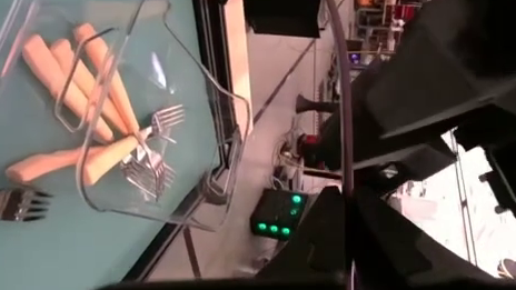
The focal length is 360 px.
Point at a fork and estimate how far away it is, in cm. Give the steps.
Location: (16, 203)
Edge pixels: (1, 190), (1, 220)
Span in pixels = 220 - 190 = 30 px
Real span: about 2.3 cm
Depth = focal length * real span / span in pixels = 360 * 2.3 / 30 = 27.6 cm
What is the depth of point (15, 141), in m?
0.284
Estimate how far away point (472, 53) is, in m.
0.126
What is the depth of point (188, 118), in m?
0.531
